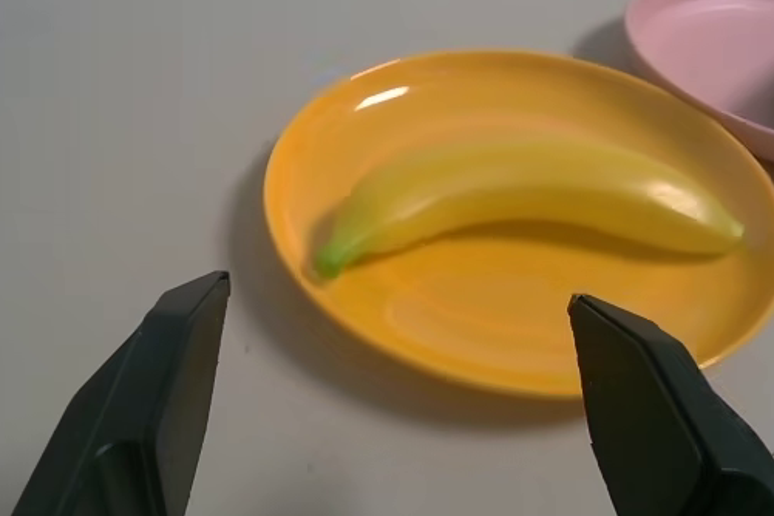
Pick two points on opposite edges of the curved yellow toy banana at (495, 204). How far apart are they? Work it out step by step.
True size ≈ 14.2 cm
Edge pixels: (336, 214), (706, 192)
Apparent size = √((706 − 336)² + (214 − 192)²) = 371 px
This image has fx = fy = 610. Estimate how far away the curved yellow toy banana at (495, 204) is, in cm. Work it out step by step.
Distance = focal length × true size ÷ apparent size = 610 × 14.2 ÷ 371 = 23.3 cm
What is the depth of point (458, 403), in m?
0.196
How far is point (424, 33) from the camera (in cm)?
34.4
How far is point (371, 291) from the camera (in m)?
0.221
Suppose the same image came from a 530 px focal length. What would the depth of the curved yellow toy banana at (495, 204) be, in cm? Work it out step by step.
Distance = focal length × true size ÷ apparent size = 530 × 14.2 ÷ 371 = 20.3 cm
